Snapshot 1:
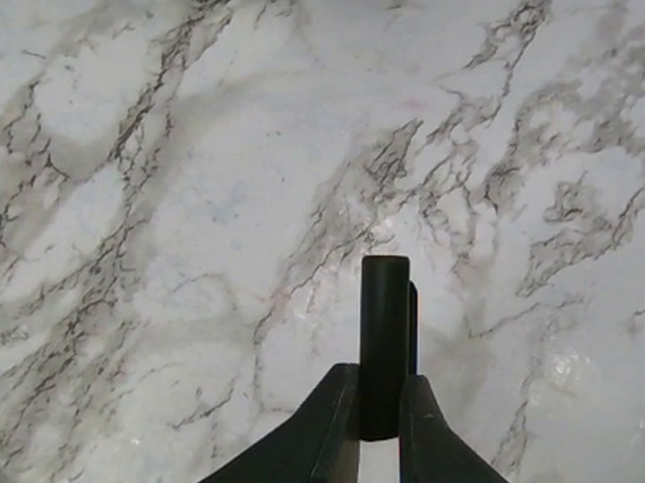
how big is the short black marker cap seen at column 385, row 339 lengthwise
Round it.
4 centimeters
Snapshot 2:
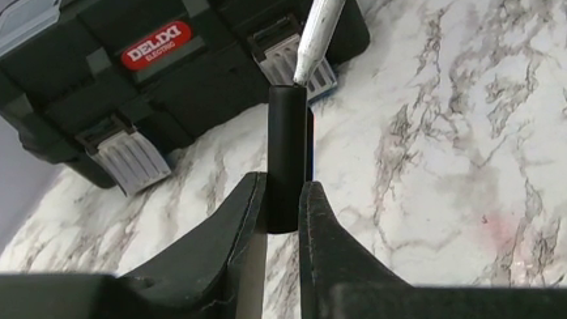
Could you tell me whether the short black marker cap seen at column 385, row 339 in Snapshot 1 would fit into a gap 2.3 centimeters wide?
Yes
